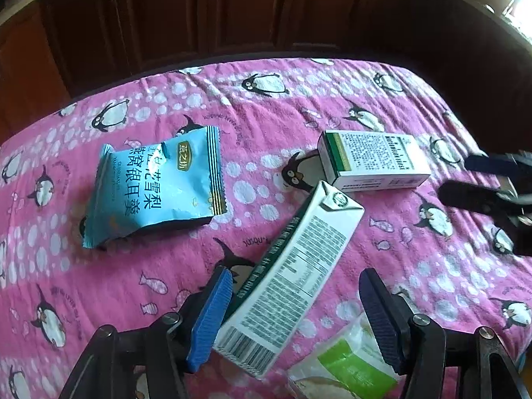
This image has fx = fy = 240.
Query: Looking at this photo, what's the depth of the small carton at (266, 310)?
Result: Estimated at 4.4in.
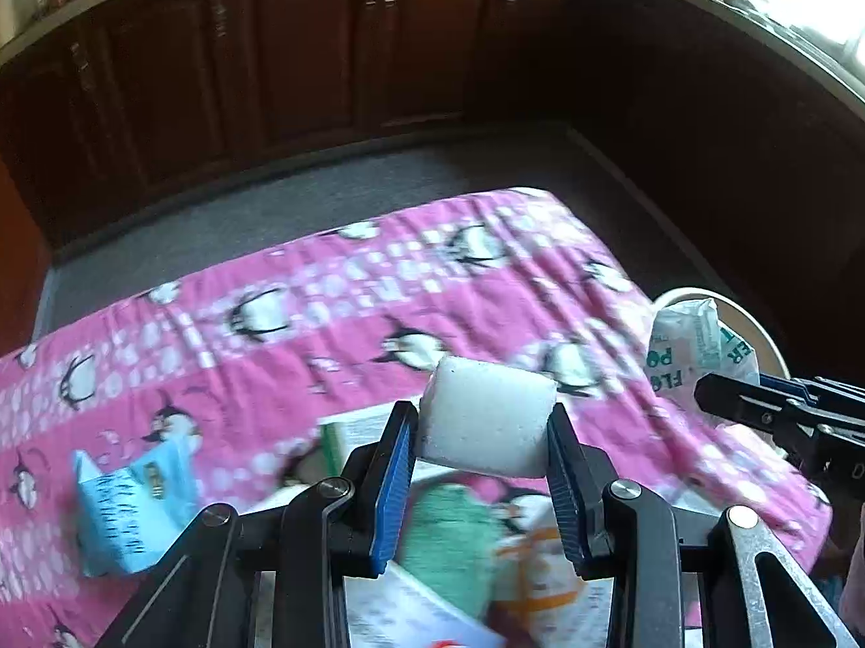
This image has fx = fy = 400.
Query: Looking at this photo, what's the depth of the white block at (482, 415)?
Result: Estimated at 4.4in.
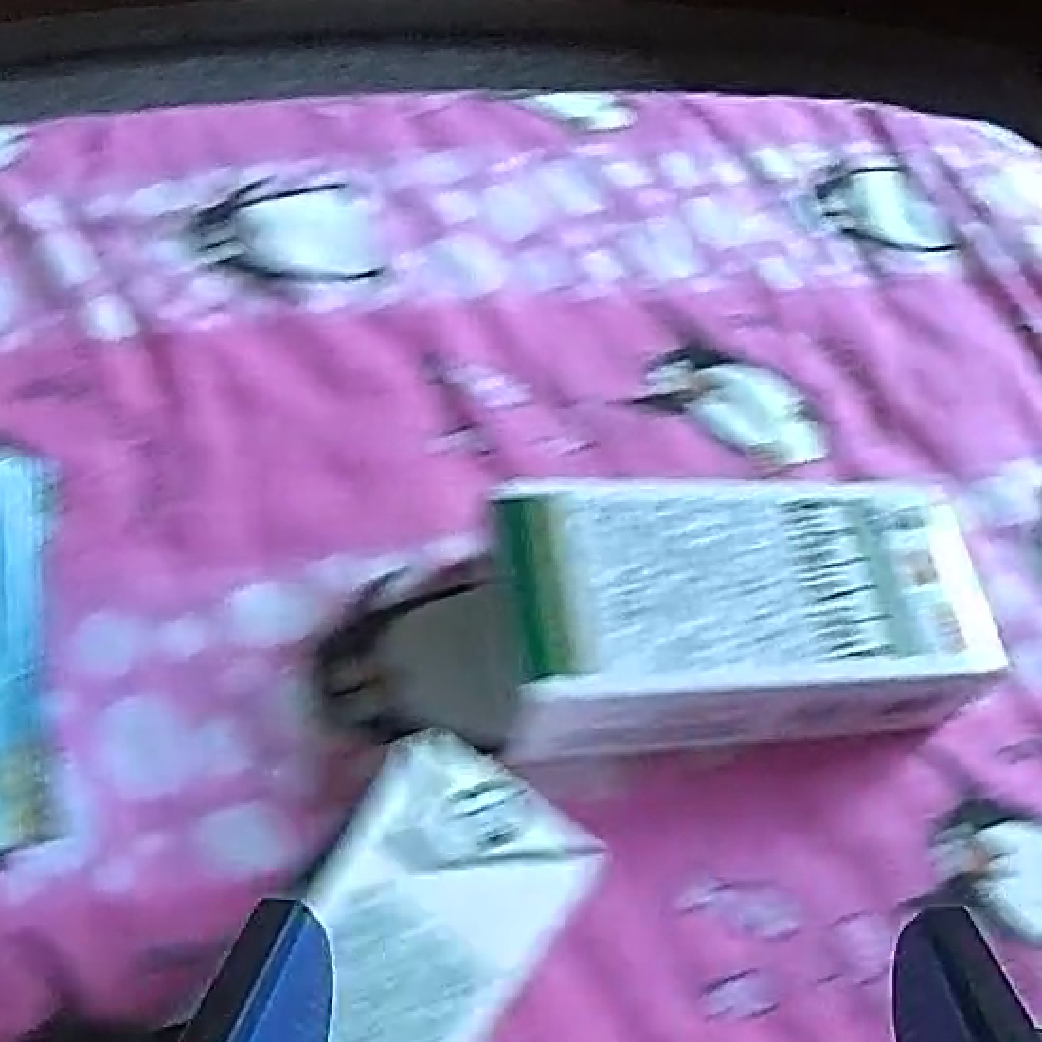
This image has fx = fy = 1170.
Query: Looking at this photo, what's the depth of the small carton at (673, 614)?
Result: Estimated at 9.0in.
